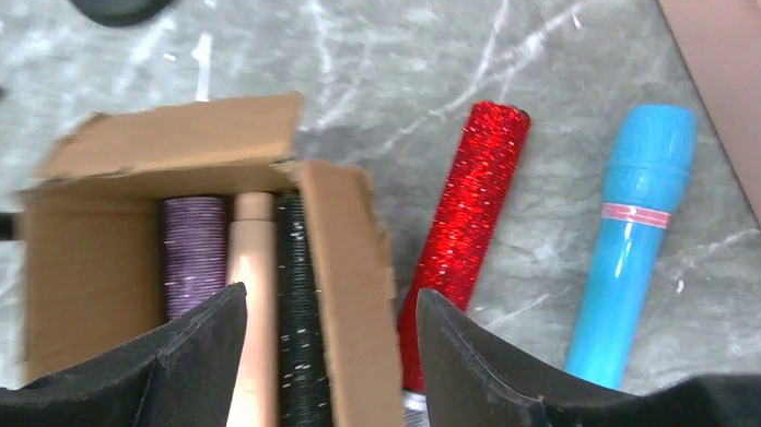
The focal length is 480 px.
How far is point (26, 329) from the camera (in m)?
0.22
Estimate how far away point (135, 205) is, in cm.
29.6
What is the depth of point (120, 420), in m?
0.07
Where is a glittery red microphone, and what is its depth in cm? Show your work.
Pixel: (465, 217)
Endpoints: (419, 257), (478, 277)
Size in the image = sqrt((478 - 419)**2 + (277 - 257)**2) = 62 px
True size ~ 3.8 cm
Depth = focal length * true size / size in the image = 480 * 3.8 / 62 = 29.4 cm
